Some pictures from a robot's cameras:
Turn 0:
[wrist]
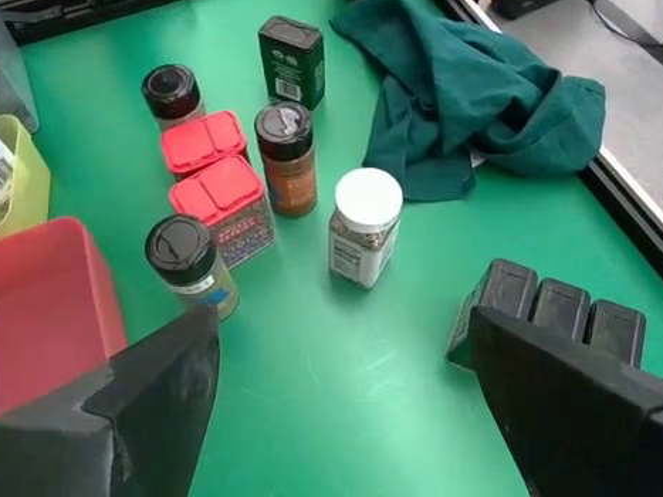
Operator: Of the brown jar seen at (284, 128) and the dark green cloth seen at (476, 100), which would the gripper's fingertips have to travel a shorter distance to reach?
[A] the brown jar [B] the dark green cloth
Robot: A
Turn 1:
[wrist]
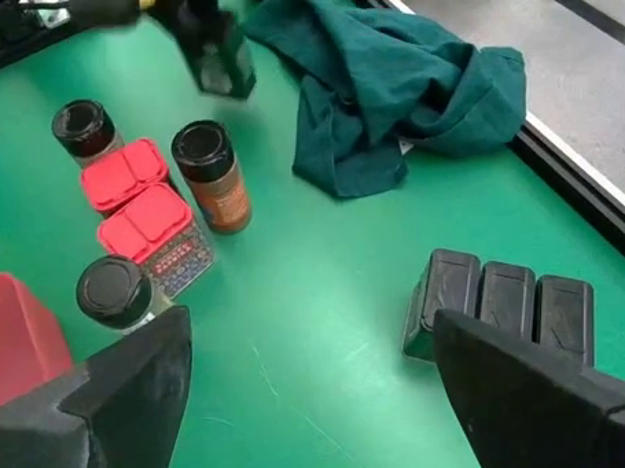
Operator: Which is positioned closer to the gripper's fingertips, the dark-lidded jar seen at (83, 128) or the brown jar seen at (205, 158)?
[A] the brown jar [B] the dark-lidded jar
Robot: A
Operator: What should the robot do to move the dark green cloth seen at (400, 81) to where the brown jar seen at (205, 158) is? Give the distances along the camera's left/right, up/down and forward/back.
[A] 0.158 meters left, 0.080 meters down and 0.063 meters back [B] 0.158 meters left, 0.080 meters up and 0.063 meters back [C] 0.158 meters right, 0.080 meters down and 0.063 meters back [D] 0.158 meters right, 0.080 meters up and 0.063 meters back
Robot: A
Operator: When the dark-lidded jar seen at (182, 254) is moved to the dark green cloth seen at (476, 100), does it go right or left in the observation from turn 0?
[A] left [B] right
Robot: B
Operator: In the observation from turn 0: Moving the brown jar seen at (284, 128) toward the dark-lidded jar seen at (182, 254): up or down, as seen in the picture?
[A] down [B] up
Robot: A
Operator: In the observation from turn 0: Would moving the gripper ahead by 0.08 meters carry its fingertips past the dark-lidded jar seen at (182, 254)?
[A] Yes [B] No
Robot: B
